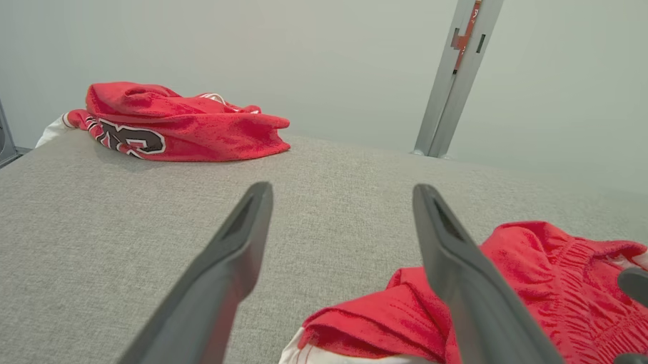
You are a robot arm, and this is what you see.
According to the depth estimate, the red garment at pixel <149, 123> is 32.8 centimetres from the camera.
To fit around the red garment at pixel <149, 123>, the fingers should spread 6.5 centimetres.
